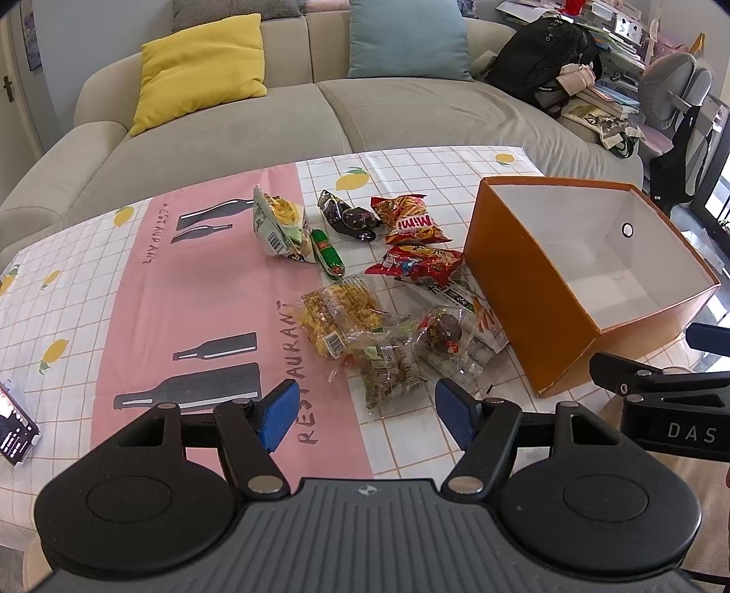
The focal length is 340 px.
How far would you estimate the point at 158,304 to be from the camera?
375 millimetres

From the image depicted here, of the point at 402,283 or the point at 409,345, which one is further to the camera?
the point at 402,283

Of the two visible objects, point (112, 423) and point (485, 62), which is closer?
point (112, 423)

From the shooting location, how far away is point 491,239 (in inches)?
13.66

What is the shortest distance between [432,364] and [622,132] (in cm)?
108.4

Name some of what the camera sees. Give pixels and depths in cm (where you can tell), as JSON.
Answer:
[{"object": "green sausage stick", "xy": [327, 253], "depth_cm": 40.1}, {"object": "phone", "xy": [14, 429]}, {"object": "tablecloth", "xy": [205, 283], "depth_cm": 39.8}, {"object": "orange Mimi bag", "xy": [409, 219], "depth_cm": 40.4}, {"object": "red bag", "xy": [418, 265], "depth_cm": 33.7}, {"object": "beige sofa", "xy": [320, 119], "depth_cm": 74.0}]

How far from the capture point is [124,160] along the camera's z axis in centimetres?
66.9

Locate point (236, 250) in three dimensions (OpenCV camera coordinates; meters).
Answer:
(-0.178, -0.075, 0.436)

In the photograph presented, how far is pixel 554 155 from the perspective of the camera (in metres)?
0.755

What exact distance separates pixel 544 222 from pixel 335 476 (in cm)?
40.1

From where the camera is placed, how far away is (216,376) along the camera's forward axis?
31.7 centimetres

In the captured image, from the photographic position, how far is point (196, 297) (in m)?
0.382

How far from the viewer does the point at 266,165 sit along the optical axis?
23.82 inches

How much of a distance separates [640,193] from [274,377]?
1.845ft

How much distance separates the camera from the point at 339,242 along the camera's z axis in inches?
17.46

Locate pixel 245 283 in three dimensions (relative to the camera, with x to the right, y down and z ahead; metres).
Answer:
(-0.148, -0.026, 0.397)

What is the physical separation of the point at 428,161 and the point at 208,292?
45.3 cm

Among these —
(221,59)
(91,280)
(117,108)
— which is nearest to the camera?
(91,280)
